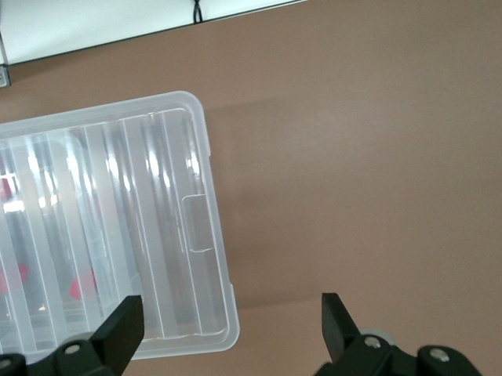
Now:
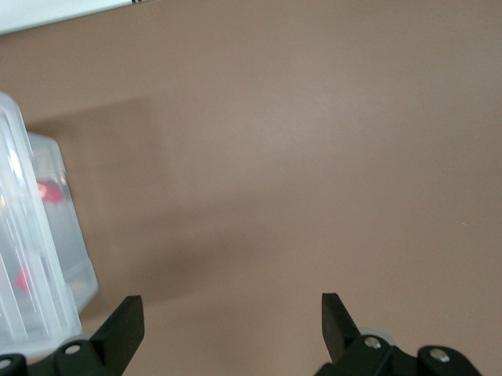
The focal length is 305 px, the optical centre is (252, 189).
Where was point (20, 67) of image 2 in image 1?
[84, 84]
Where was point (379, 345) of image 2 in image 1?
on the gripper
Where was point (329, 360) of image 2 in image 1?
on the gripper
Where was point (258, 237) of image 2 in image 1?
[307, 259]
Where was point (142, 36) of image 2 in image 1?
[202, 56]
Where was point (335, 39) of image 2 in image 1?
[396, 63]
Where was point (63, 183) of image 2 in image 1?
[119, 197]
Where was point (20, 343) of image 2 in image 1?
hidden
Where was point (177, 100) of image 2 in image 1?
[233, 120]
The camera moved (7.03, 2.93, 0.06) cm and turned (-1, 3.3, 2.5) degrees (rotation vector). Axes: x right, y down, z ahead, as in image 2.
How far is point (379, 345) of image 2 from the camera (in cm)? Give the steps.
Same point in image 1: it moves with the camera, so can't triangulate
Depth by eye: about 10.3 cm
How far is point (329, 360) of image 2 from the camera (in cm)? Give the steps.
Same point in image 1: it moves with the camera, so can't triangulate
Depth by eye: about 65.4 cm
